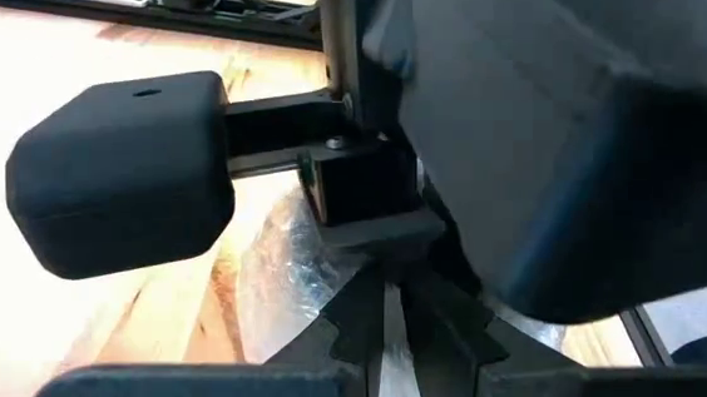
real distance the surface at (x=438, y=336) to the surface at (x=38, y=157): 8.9 centimetres
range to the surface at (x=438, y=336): 7.3 centimetres
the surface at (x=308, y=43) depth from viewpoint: 44.8 centimetres
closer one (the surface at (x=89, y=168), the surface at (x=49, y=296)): The surface at (x=89, y=168)
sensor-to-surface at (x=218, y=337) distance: 21.0 centimetres
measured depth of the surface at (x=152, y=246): 9.3 centimetres
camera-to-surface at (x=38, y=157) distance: 8.5 centimetres
